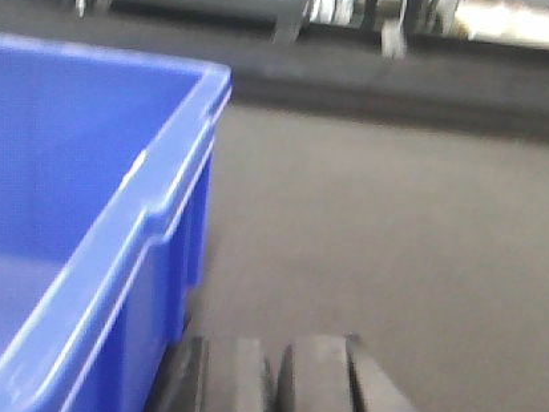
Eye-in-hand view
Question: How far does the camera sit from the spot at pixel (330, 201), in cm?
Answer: 70.9 centimeters

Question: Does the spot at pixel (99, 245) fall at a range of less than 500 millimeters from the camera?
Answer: yes

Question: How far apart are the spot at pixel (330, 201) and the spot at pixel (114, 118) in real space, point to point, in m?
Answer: 0.302 meters

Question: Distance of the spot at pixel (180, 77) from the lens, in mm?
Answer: 455 millimeters

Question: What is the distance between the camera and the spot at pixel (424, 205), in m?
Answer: 0.726 meters

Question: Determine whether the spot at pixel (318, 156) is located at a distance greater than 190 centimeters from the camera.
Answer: no

